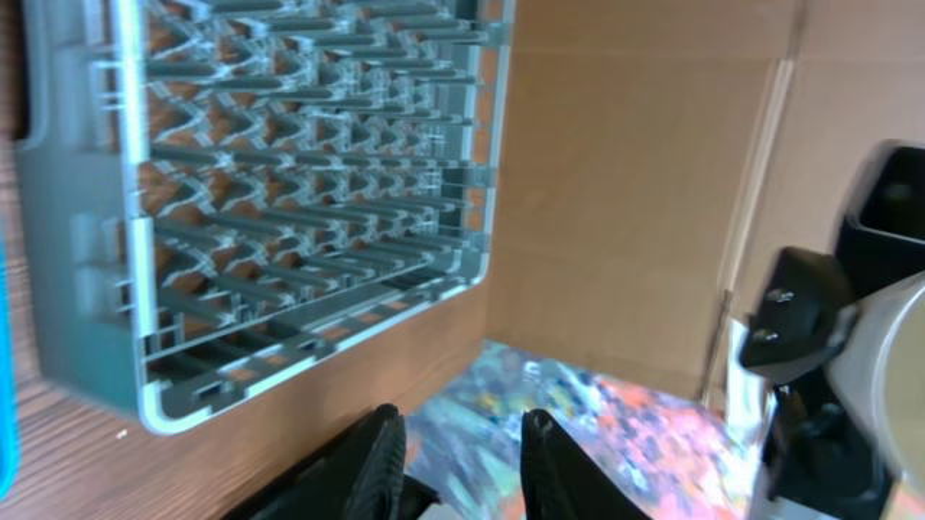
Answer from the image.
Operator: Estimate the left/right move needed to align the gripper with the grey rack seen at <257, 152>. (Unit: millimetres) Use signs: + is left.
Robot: +179
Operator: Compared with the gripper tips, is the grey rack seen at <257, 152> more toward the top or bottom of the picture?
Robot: top
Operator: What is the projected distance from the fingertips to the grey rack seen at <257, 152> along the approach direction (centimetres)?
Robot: 33.4
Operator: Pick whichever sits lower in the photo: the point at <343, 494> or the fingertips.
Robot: the point at <343, 494>
